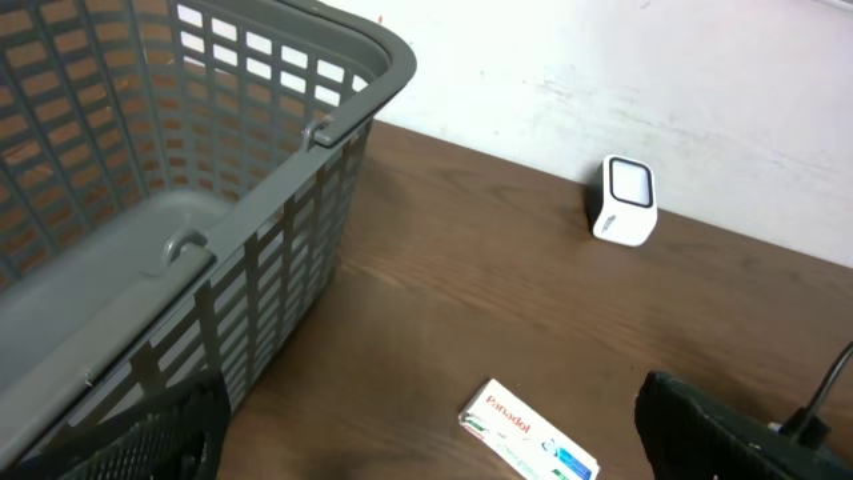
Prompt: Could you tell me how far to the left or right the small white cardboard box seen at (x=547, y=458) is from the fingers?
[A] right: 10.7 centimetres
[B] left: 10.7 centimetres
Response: A

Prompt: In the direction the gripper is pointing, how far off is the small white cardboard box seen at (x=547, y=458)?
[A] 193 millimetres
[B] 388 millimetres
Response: A

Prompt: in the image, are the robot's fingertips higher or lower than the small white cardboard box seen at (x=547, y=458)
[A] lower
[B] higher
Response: B

